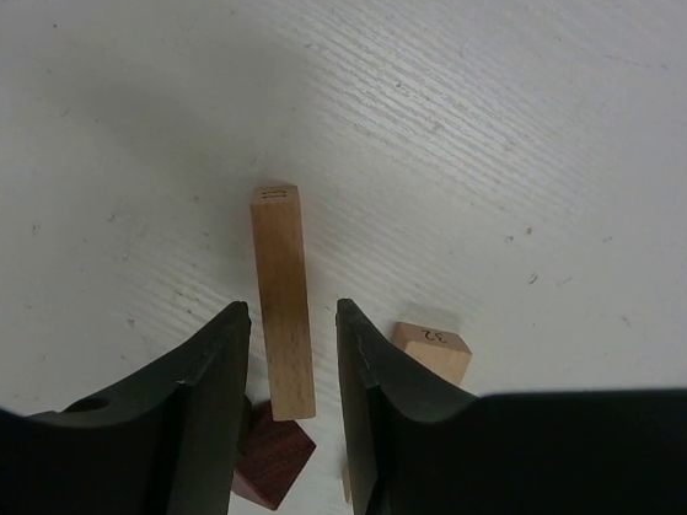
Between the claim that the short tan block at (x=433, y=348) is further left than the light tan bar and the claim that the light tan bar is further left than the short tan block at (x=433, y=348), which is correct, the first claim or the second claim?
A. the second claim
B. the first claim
A.
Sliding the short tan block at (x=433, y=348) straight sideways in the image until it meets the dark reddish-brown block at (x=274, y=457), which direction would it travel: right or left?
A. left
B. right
A.
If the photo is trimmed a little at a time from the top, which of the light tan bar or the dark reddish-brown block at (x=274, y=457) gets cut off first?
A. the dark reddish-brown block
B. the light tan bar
B.
